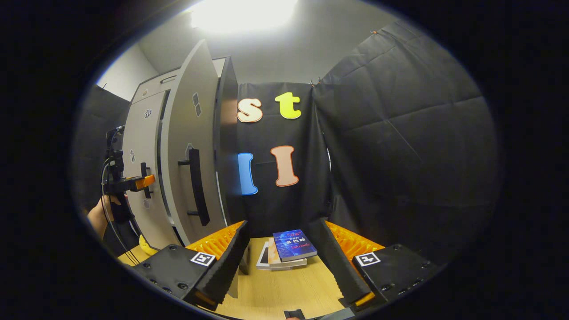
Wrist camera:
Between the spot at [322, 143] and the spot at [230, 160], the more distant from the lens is the spot at [322, 143].
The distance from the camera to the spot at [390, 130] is 43.7 cm.
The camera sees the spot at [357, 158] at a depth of 69.5 cm.
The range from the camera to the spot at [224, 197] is 38.4 cm.
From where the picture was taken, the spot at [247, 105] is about 94.4 cm away.
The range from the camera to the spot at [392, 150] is 45.0 cm.
